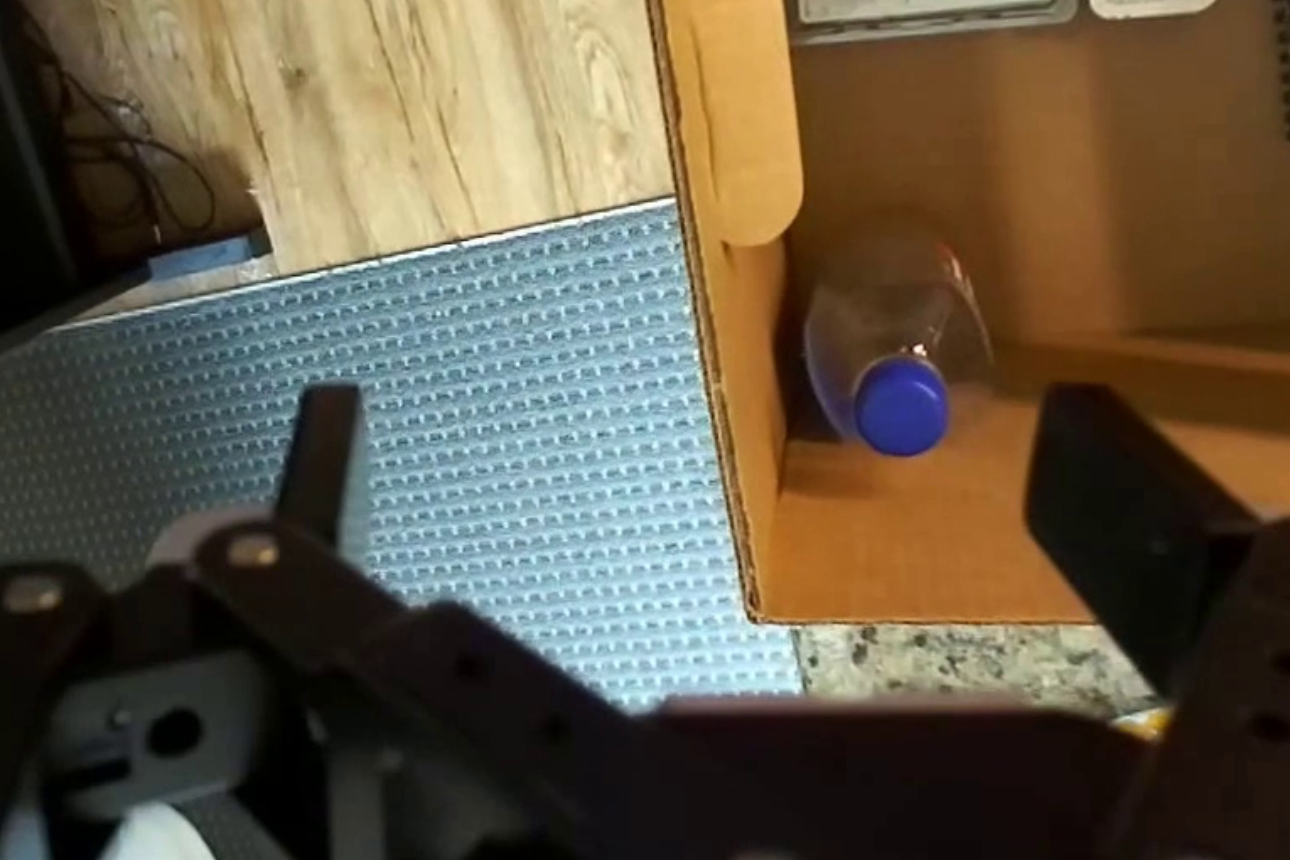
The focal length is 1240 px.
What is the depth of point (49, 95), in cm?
167.3
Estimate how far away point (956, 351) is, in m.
0.459
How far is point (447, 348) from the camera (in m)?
1.616
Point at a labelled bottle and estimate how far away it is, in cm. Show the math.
Location: (899, 349)
Endpoints: (806, 369), (978, 311)
Size in pixels = sqrt((978 - 806)**2 + (369 - 311)**2) = 182 px
Physical size ~ 6.6 cm
Depth = focal length * physical size / size in pixels = 1240 * 6.6 / 182 = 45.0 cm
